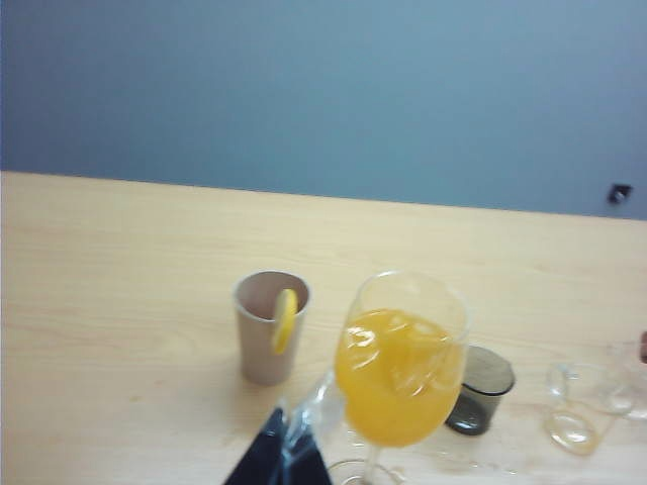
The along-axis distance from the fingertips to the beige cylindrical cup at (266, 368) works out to 25.3 cm.
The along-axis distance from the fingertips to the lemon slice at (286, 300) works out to 23.9 cm.
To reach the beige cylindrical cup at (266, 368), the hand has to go left.
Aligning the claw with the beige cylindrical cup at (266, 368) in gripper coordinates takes 5.5 cm left and 23.0 cm down.
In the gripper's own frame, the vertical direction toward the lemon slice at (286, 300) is down.
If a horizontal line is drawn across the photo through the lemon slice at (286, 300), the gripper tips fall below it.
